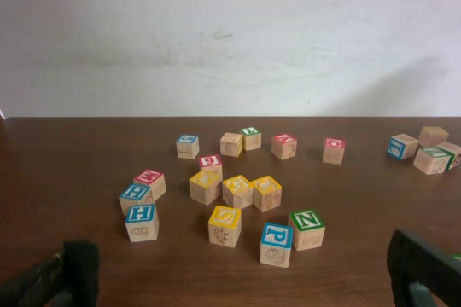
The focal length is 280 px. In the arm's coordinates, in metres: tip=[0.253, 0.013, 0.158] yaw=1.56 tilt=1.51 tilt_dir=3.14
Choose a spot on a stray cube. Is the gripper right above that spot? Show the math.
Stray cube: at (277, 241)
Going straight down, the gripper lands: below the image
Error right in the image ≈ 0.042 m
Error up in the image ≈ 0.131 m
Image right, in the arm's axes = (cos(yaw), sin(yaw)) = (cos(1.56), sin(1.56)) = (0.011, 1.000)
Image up, in the arm's axes = (-sin(yaw), cos(yaw)) = (-1.000, 0.011)
Move = error right × image right + error up × image up = 0.042 × (0.011, 1.000) + 0.131 × (-1.000, 0.011) = (-0.131, 0.043) m
New position = tip + move = (0.253, 0.013) + (-0.131, 0.043) = (0.122, 0.056) m
Distance to move = √((-0.131)² + 0.043²) = 0.138 m
Lined up (within 0.02 m)? 0.138 ≥ 0.02, so no
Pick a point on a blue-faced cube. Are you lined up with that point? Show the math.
Blue-faced cube: at (142, 217)
Going straight down, the gripper lands: below the image
Error right in the image ≈ -0.104 m
Error up in the image ≈ 0.165 m
Image right, in the arm's axes = (cos(yaw), sin(yaw)) = (cos(1.56), sin(1.56)) = (0.011, 1.000)
Image up, in the arm's axes = (-sin(yaw), cos(yaw)) = (-1.000, 0.011)
Move = error right × image right + error up × image up = -0.104 × (0.011, 1.000) + 0.165 × (-1.000, 0.011) = (-0.166, -0.102) m
New position = tip + move = (0.253, 0.013) + (-0.166, -0.102) = (0.087, -0.089) m
Distance to move = √((-0.166)² + (-0.102)²) = 0.195 m
Lined up (within 0.02 m)? 0.195 ≥ 0.02, so no
